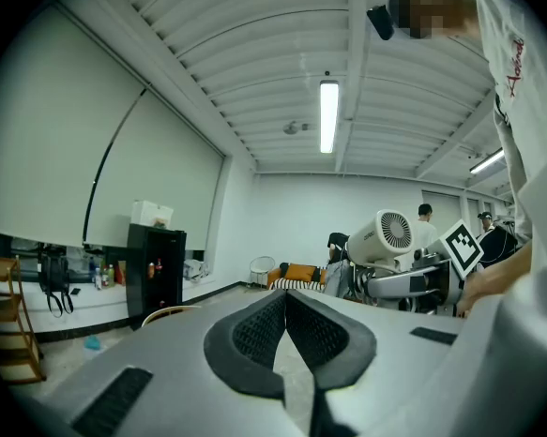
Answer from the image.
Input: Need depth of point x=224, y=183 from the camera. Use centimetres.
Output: 253 centimetres from the camera.
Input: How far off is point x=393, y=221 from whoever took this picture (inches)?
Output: It's roughly 7 inches from the lens.
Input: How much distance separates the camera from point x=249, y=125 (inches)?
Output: Roughly 86 inches from the viewpoint.
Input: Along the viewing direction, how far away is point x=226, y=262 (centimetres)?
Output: 263 centimetres from the camera.
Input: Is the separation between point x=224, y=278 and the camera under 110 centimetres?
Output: No.
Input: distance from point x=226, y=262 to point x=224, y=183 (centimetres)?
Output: roughly 149 centimetres
